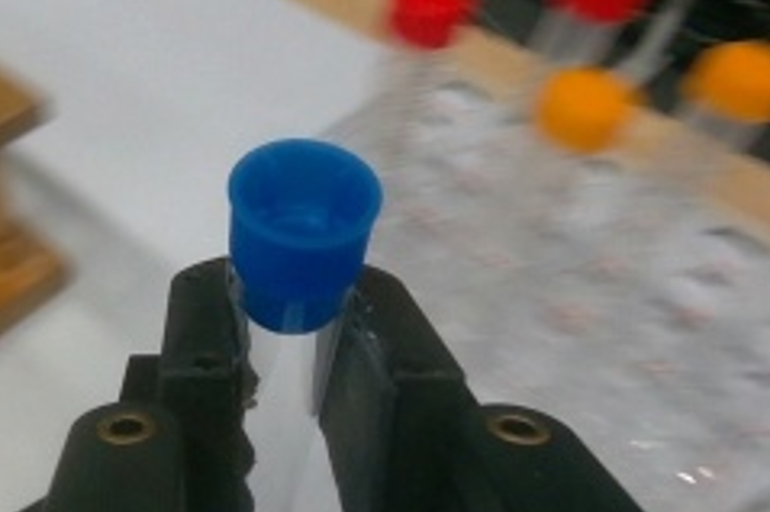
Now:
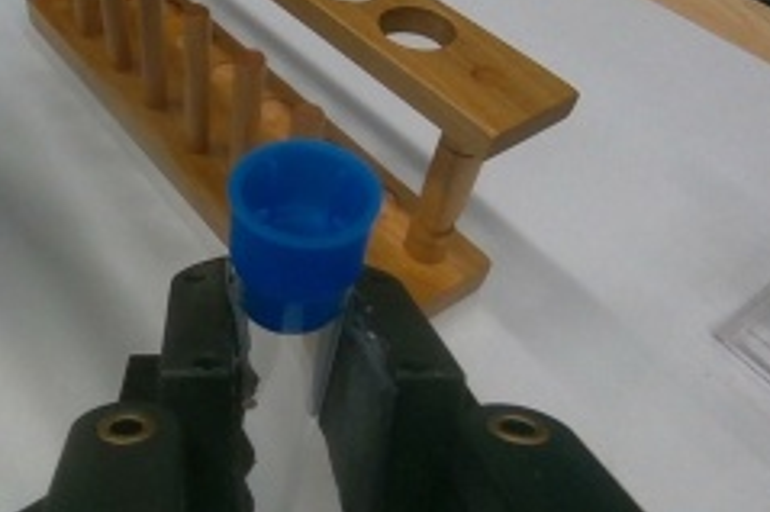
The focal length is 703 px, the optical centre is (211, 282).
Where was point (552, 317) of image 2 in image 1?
[138, 299]
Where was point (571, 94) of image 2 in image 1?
[35, 103]
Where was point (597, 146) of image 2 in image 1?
[199, 131]
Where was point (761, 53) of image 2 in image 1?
[369, 23]
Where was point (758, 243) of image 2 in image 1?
hidden
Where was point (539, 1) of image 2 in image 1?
[163, 0]
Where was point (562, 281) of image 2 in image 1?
[152, 264]
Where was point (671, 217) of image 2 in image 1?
hidden
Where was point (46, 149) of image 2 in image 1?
out of view
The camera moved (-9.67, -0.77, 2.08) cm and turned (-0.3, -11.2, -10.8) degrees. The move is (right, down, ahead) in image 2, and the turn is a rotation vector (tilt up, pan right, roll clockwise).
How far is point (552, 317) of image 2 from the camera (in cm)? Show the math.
In image 1: (138, 299)
Lens distortion: small
Without the rotation = (138, 299) rotated by (0.3, 11.2, 10.8) degrees = (274, 294)
Shift in x = 274 − 552 = -278 px
Pixels from centre = 274 − 211 = 63 px
Depth = (focal length × move right − pixels from centre × move ahead) ÷ shift = (703 × (-9.67) − 63 × 2.08) ÷ (-278) = (-6798.01 − 131.04) ÷ (-278) = -6929.05 ÷ (-278) = 24.9 cm
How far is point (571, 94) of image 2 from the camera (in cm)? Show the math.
In image 1: (35, 103)
Lens distortion: small
Without the rotation = (35, 103) rotated by (0.3, 11.2, 10.8) degrees = (211, 87)
Shift in x = 211 − 571 = -360 px
Pixels from centre = 211 − 211 = 0 px
Depth = (focal length × move right − pixels from centre × move ahead) ÷ shift = (703 × (-9.67) − 0 × 2.08) ÷ (-360) = (-6798.01 − 0) ÷ (-360) = -6798.01 ÷ (-360) = 18.9 cm
